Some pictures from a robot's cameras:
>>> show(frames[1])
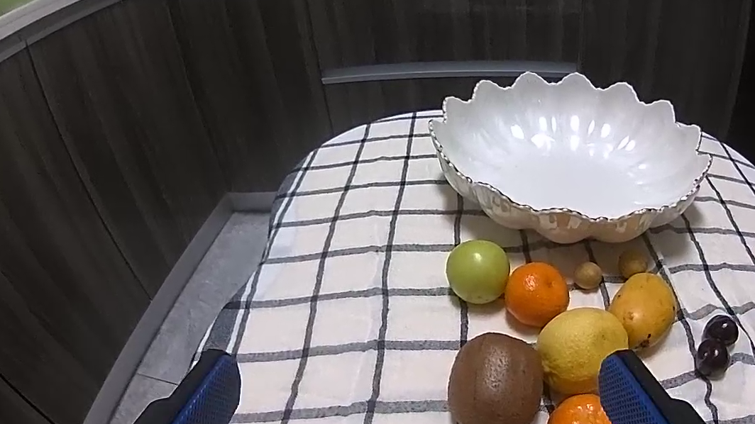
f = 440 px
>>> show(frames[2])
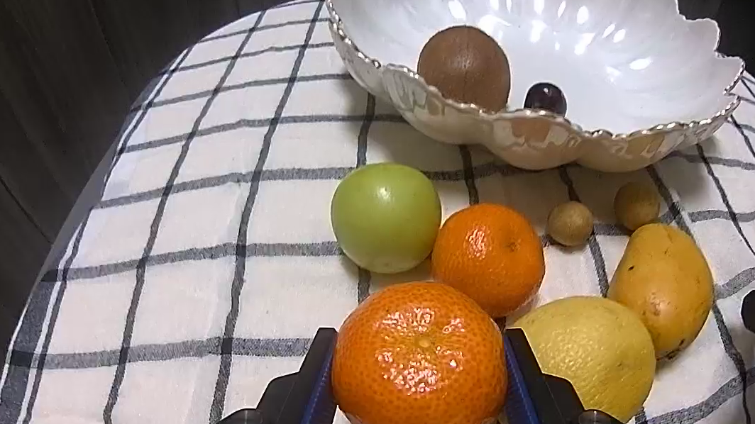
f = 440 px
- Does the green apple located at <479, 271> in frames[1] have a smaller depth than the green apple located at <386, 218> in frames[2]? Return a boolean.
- false
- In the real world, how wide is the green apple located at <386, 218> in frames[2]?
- 47 millimetres
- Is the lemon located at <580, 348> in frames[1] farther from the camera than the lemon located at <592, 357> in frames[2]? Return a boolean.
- true
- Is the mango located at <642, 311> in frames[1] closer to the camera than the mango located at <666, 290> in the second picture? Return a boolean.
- false
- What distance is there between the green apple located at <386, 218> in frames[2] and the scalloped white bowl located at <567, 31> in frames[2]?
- 282 millimetres
